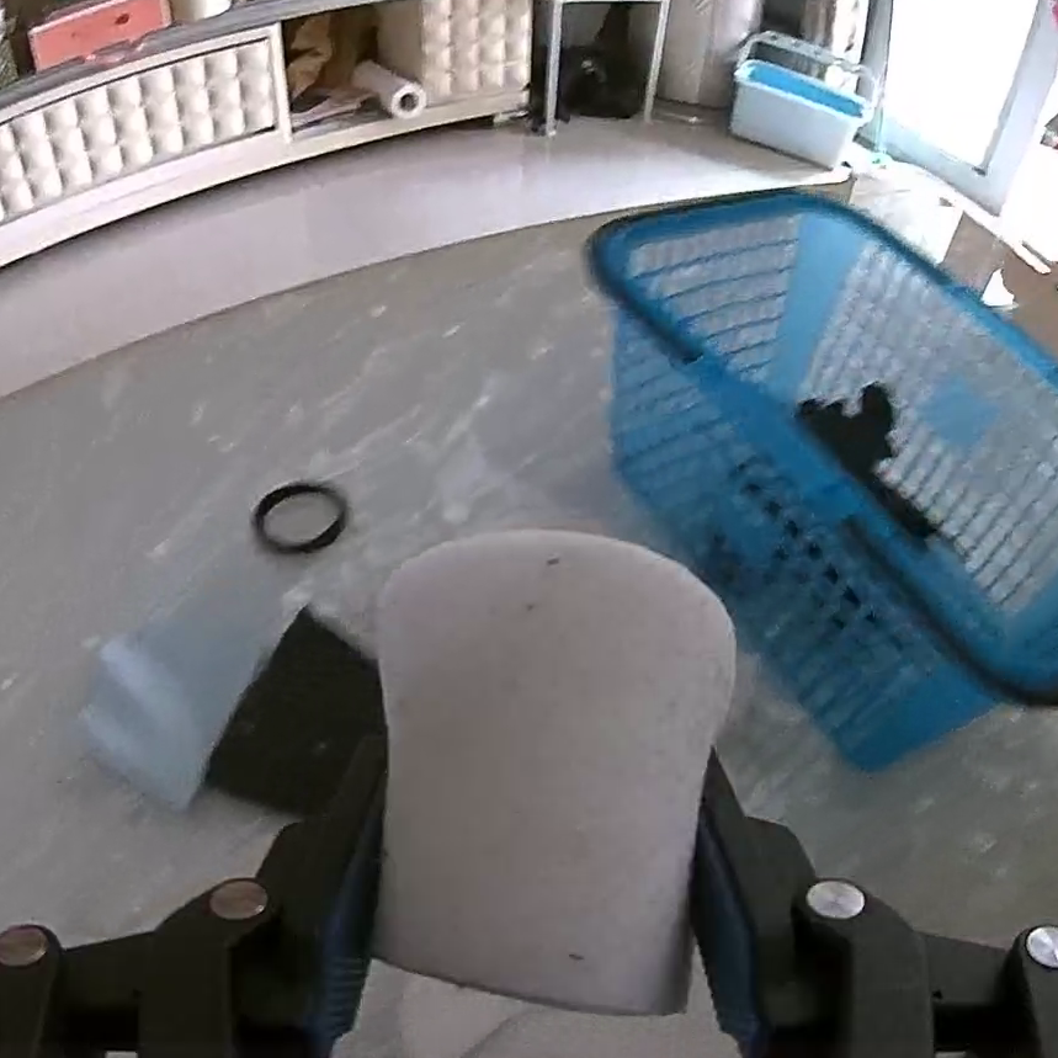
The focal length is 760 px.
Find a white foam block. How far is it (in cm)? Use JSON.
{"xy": [549, 755], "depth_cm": 9.2}
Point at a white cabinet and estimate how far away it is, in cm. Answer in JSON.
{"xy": [89, 138], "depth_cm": 107.6}
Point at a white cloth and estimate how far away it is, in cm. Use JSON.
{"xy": [445, 1037], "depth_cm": 22.8}
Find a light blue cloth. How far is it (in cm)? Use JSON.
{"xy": [163, 705], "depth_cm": 29.0}
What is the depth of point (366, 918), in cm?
8.6
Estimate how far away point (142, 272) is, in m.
1.178
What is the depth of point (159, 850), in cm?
26.0
